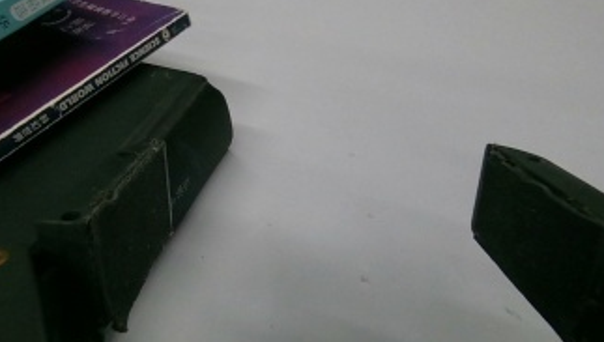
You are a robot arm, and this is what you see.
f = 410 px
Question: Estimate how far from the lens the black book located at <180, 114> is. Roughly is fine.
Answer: Somewhere near 14 centimeters.

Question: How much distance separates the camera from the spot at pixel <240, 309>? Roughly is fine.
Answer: Close to 13 centimeters.

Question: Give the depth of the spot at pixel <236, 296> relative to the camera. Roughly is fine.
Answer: I'd say 14 centimeters.

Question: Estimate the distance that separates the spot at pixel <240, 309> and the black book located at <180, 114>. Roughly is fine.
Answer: Close to 7 centimeters.

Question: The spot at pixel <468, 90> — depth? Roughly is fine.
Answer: Maybe 20 centimeters.

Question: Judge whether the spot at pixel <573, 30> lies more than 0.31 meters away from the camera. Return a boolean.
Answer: false

